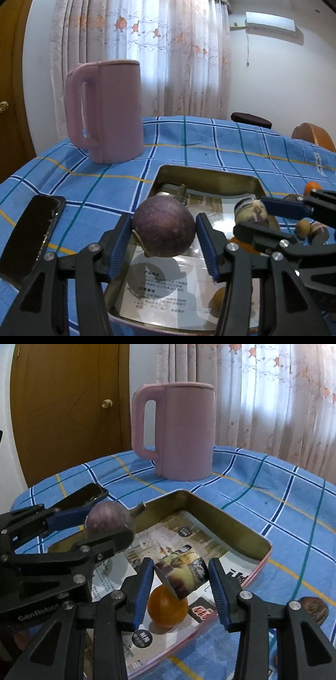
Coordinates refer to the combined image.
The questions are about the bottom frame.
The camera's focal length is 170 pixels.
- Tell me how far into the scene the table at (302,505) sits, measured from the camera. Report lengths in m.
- 0.256 meters.
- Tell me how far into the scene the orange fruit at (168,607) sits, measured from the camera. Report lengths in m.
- 0.115 meters.
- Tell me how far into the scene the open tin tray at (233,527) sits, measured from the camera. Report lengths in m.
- 0.185 meters.
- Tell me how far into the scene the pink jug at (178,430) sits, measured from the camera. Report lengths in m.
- 0.311 meters.
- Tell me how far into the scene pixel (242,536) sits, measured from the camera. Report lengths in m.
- 0.178 meters.
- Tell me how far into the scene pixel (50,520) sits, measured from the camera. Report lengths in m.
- 0.129 meters.
